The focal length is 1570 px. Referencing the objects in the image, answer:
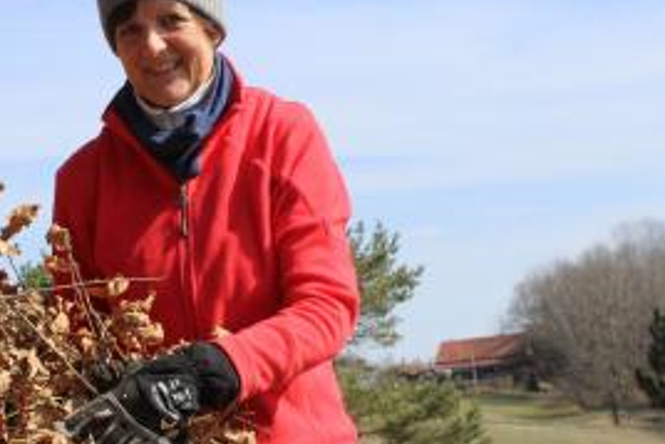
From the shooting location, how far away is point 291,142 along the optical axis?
3189mm

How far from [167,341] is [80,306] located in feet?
0.64

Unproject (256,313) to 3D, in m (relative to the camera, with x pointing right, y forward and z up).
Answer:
(-0.15, 3.16, -0.18)

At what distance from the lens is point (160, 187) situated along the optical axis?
127 inches

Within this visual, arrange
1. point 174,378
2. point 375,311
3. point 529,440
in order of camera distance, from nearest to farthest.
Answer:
1. point 174,378
2. point 375,311
3. point 529,440

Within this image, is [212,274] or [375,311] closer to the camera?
[212,274]

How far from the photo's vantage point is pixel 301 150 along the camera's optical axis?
3.19 m

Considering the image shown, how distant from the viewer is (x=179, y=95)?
322cm

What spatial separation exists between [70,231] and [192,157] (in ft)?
1.19

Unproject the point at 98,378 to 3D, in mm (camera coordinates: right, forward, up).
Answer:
(-452, 3005, -302)

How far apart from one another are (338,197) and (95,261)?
0.53 metres

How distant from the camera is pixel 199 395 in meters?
2.85

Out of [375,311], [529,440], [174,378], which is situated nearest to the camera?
[174,378]

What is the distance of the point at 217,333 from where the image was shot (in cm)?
296

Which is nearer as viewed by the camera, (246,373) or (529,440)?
(246,373)

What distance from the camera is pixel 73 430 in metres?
2.81

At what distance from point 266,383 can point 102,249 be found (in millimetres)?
536

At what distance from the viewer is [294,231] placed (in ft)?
10.2

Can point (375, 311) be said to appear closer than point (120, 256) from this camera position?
No

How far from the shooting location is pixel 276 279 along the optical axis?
10.4 ft

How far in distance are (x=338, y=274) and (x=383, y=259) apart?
31.5m

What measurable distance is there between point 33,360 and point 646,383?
36.5 m

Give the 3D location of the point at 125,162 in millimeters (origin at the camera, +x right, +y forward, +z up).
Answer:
(-436, 3292, 126)
